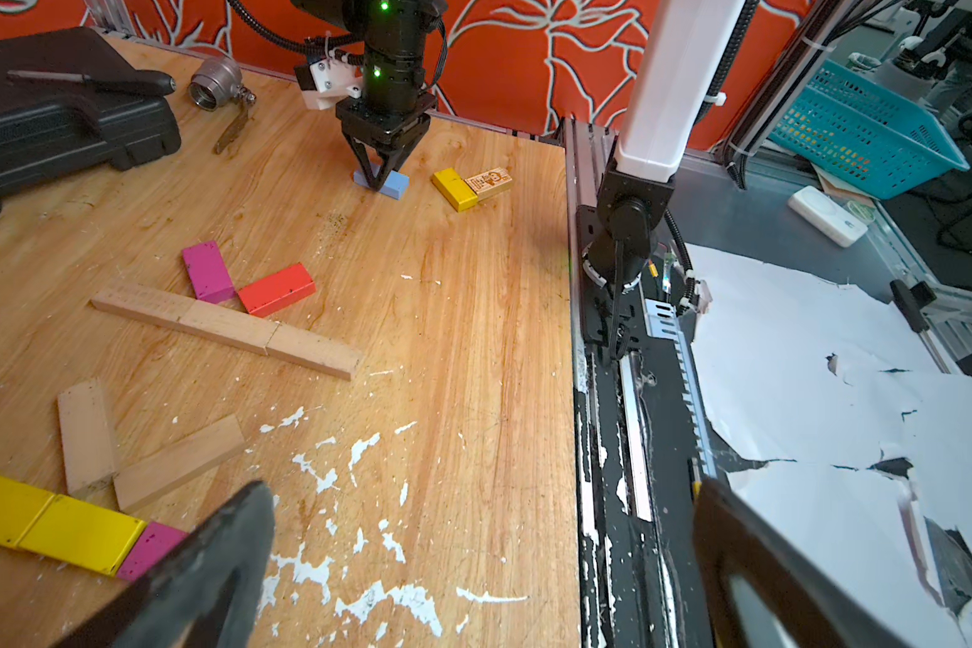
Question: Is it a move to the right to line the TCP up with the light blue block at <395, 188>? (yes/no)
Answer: No

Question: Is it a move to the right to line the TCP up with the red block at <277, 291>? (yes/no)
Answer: No

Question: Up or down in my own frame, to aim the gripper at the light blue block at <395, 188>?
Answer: down

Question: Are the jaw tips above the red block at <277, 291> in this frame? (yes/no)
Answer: No

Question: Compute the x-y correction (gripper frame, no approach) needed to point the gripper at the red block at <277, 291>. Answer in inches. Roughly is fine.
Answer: left: 8 / down: 4

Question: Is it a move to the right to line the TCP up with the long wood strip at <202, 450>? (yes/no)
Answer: No

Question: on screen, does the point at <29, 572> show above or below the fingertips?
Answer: Below

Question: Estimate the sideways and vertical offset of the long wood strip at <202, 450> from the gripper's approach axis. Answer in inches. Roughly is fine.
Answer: left: 8 / down: 6

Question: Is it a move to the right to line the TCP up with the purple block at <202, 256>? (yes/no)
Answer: No

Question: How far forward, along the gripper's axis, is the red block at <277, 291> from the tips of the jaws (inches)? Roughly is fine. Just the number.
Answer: 11

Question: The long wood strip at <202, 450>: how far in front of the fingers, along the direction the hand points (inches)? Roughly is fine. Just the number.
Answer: 6

